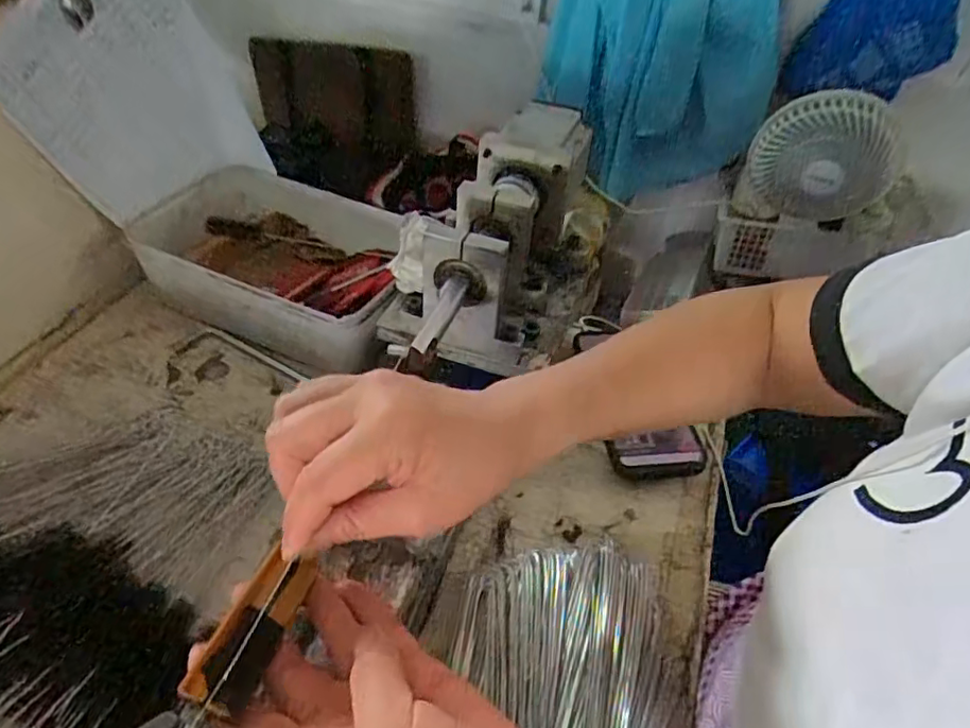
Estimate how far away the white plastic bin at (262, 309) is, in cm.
62.5
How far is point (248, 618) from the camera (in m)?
0.27
